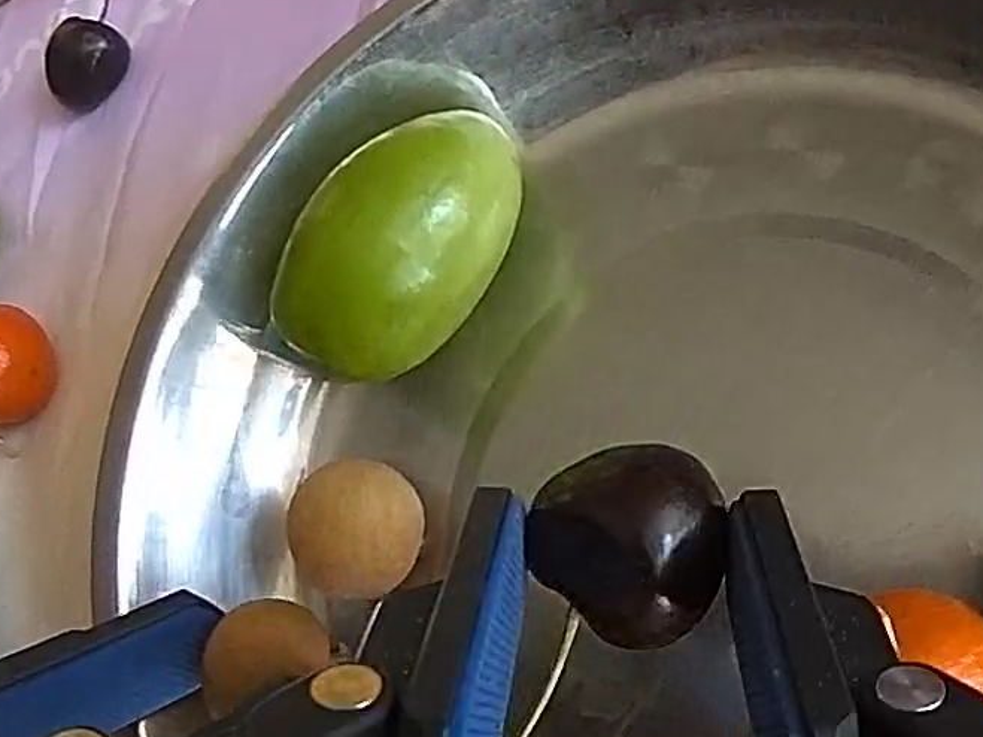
<question>To put the dark plum on the opposite side of the orange fruit at column 950, row 640 in the camera's view, should it be moved left or right?</question>
<answer>right</answer>
<question>If a person has spotted the orange fruit at column 950, row 640, is looking leftward in the picture the right advice for finding the dark plum?</question>
<answer>yes</answer>
